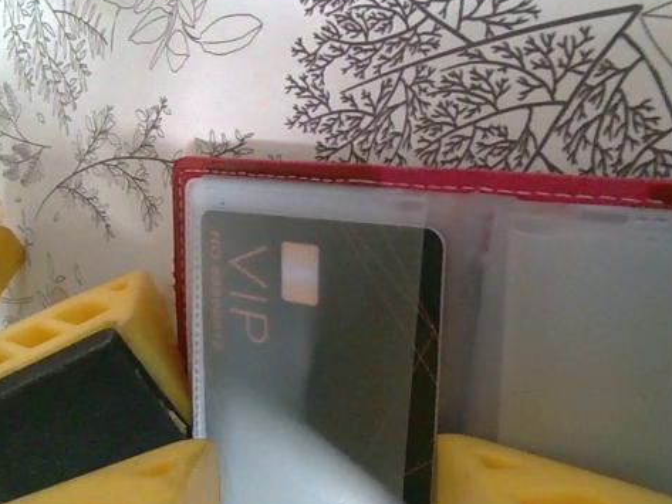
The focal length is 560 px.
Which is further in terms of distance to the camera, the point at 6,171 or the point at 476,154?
the point at 6,171

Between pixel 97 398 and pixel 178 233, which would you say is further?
pixel 178 233

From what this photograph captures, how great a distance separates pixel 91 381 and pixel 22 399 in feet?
0.04

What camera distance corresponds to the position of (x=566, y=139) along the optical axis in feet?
0.27

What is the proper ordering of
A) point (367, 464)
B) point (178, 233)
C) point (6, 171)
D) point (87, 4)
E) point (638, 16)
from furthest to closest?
point (6, 171)
point (87, 4)
point (178, 233)
point (367, 464)
point (638, 16)

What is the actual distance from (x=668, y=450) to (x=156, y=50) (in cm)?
13.5

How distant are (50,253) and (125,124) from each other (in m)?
0.07

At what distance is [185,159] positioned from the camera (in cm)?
13.3

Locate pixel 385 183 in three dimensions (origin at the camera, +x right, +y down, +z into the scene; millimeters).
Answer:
(8, -11, 93)

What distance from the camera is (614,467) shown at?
78mm

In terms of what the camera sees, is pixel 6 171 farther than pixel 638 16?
Yes

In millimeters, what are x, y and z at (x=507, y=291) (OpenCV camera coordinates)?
(25, 6, 82)

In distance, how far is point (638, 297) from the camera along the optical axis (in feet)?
0.24

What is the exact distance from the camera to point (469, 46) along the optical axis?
89 millimetres

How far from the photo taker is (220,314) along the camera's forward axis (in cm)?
11.4

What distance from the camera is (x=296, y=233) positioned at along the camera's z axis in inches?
3.93

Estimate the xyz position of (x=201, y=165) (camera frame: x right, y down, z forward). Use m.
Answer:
(-0.031, -0.020, 0.127)

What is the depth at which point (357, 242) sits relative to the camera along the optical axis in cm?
9.3

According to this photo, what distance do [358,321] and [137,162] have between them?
88mm

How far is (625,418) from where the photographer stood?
7.6 centimetres

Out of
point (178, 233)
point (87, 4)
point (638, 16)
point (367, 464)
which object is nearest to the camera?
point (638, 16)

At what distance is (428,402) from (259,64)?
7.7 cm
